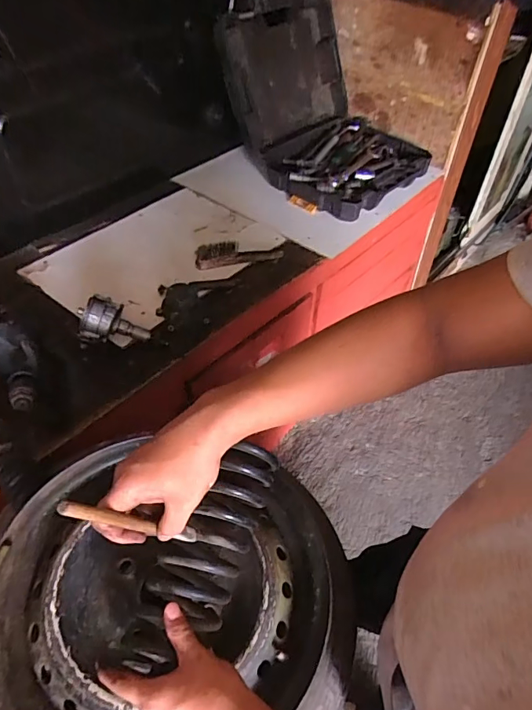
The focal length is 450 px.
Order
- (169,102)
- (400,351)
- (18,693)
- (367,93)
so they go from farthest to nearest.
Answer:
(367,93) > (169,102) > (18,693) > (400,351)

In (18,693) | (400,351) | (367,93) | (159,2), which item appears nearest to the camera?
(400,351)

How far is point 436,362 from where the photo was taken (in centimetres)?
38.3

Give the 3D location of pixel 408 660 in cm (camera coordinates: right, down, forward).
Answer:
(11.8, 25.1, 32.9)

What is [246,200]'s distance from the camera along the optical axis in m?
1.325

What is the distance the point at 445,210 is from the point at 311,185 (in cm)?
62.3

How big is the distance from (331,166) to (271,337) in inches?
21.81

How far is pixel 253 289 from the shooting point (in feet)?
3.495

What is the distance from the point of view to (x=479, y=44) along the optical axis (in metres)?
1.247

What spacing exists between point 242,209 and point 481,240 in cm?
148.5

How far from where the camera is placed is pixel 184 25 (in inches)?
47.23

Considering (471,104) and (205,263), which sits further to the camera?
(471,104)

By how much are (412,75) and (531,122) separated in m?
1.059

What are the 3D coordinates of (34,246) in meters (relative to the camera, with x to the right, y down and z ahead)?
(-0.533, -0.239, 1.129)

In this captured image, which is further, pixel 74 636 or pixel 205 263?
pixel 205 263

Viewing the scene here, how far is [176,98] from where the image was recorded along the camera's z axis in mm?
1307

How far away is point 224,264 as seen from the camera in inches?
42.85

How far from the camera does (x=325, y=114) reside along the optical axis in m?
1.503

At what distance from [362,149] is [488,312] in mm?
1219

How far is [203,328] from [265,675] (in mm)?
666

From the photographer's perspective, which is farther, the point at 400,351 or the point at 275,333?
the point at 275,333

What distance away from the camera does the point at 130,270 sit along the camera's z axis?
1103mm

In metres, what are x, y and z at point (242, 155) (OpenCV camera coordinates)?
(-0.061, -0.580, 1.463)
